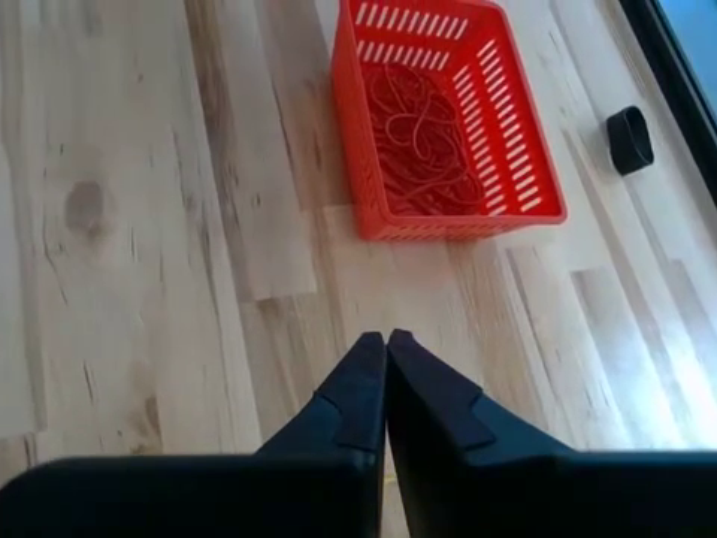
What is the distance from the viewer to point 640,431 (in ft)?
1.02

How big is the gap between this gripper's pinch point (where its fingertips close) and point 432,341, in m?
0.17

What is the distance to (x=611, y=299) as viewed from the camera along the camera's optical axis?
33.8 cm

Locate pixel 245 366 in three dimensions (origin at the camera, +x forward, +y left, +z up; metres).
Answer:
(0.237, 0.056, -0.048)

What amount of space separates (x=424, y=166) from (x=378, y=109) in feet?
0.16

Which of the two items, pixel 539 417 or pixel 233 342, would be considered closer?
pixel 233 342

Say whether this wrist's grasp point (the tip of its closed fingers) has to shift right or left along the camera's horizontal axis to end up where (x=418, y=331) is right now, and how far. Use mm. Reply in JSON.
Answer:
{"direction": "right", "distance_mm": 27}

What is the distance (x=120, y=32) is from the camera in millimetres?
272

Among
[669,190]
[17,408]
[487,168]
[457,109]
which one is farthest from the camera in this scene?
[669,190]

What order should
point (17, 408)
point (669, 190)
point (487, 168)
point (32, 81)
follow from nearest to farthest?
point (17, 408) → point (32, 81) → point (487, 168) → point (669, 190)

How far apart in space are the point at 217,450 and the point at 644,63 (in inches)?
19.03

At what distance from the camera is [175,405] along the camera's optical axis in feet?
0.72

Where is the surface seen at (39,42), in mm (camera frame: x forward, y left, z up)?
(253, 171, 121)

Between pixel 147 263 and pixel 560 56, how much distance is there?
1.208 ft

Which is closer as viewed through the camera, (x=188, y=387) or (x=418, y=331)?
(x=188, y=387)

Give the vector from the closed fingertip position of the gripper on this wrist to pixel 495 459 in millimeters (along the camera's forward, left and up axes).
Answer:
(-54, -8, -3)

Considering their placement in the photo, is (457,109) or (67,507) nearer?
(67,507)

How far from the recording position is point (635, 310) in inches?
13.51

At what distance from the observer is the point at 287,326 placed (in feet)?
0.82

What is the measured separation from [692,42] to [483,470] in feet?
9.17

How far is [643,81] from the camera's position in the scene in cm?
44.0

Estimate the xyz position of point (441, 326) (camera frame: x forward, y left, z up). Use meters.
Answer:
(0.284, -0.048, -0.033)

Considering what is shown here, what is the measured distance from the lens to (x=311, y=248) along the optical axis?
27.1 centimetres

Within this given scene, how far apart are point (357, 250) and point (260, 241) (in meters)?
0.06

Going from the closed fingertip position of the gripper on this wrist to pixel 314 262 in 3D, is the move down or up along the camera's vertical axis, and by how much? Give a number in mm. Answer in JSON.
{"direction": "up", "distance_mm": 22}

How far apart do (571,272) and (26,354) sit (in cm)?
31.8

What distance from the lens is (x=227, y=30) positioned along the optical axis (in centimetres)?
29.9
